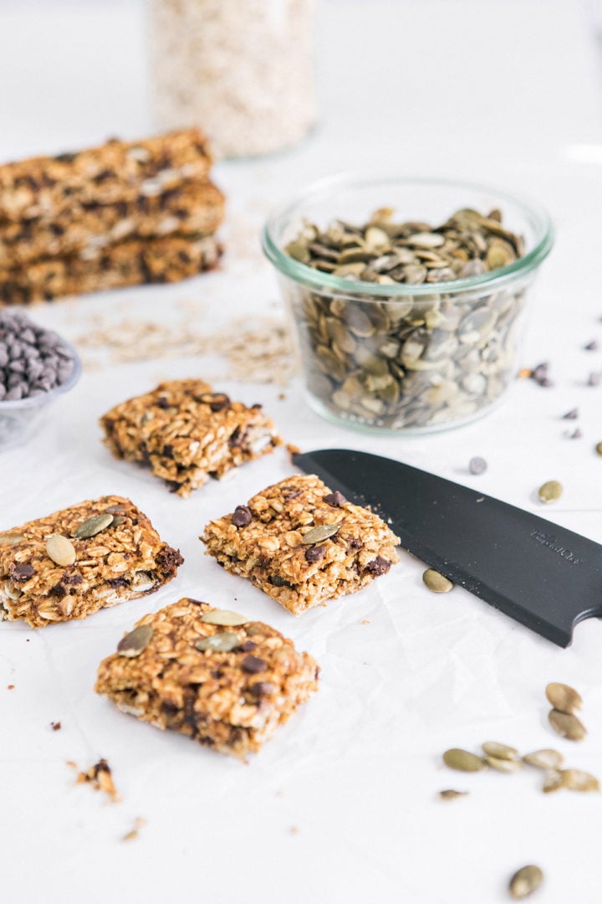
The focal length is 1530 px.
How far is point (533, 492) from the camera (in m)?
0.547
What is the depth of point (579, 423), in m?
0.585
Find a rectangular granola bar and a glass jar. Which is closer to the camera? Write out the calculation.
Rectangular granola bar: pixel (208, 675), depth ≈ 44.9 cm
Glass jar: pixel (404, 320), depth ≈ 54.4 cm
Compare the depths: 44.9 < 54.4
Closer to the camera: rectangular granola bar
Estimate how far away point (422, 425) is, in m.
0.573
